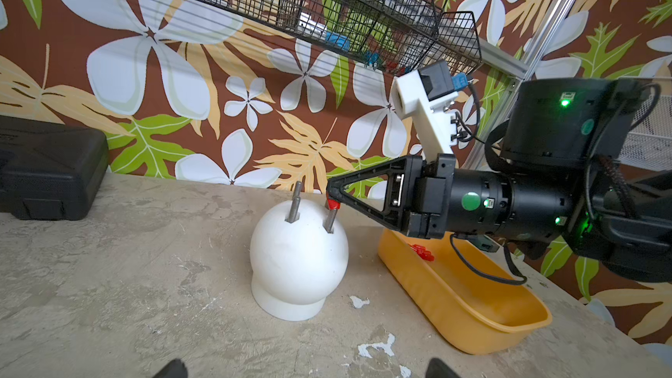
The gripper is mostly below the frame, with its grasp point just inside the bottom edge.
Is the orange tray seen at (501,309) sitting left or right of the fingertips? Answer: right
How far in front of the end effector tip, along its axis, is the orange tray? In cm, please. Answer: 25.0
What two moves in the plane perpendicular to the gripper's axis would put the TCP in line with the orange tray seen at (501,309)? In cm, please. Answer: 30.5 right / 20.7 down
